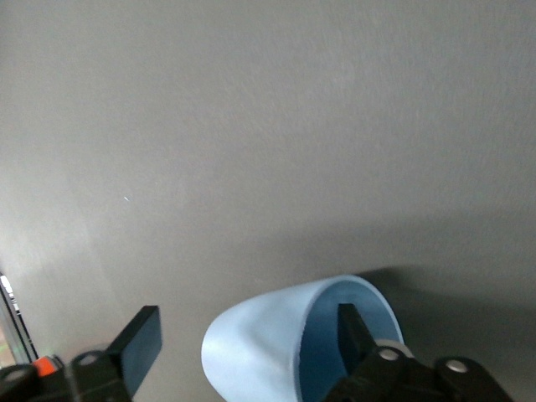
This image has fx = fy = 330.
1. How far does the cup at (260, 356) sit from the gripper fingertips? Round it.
My estimate: 2 centimeters.
